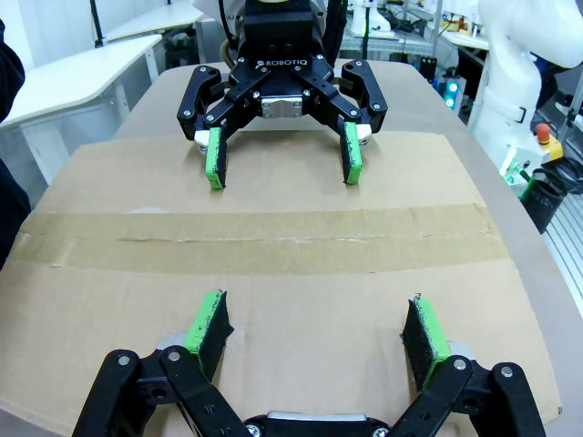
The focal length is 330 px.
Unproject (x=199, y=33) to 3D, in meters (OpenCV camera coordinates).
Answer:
(-0.702, -1.437, 2.145)

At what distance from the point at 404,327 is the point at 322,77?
181 mm

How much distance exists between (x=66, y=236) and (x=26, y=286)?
4.9 cm

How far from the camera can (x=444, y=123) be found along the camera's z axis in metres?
0.50

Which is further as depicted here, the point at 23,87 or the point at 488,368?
the point at 23,87

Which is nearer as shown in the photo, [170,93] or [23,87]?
[170,93]

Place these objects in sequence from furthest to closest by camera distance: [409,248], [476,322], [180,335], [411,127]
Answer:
[411,127], [409,248], [476,322], [180,335]

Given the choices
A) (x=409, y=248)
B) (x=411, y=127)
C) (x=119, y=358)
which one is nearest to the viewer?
(x=119, y=358)

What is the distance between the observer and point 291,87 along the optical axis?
232 mm

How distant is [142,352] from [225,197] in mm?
116

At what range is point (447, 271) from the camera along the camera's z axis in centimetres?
16.9

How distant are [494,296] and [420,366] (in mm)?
77

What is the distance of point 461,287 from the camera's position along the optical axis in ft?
0.53

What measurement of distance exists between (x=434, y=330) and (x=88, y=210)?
0.765ft

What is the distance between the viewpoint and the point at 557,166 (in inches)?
23.80

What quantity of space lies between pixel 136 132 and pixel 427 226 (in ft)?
1.58

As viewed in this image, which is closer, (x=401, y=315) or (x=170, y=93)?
(x=401, y=315)

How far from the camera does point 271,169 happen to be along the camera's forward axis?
23.8cm

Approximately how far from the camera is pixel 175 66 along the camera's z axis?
7.752 ft

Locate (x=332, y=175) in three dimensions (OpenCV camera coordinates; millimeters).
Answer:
(29, -34, 232)

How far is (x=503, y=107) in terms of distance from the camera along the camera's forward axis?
50.2 centimetres

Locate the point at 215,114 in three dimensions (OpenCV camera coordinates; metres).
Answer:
(-0.054, -0.077, 0.220)

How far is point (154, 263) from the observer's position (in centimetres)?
18.0
